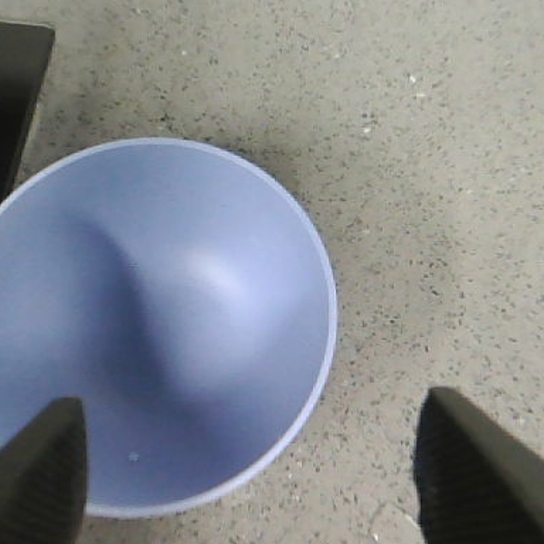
Is the light blue bowl seen at (x=149, y=282) beyond where the jaws end up after a 100 millimeters advance along their pointing direction? True or false? Answer: true
I need to line up with the light blue bowl seen at (x=149, y=282). How far sideways? Report lengths in millimetres. Answer in a sentence. Answer: The TCP must translate sideways to align with the light blue bowl seen at (x=149, y=282), by 50 millimeters left.
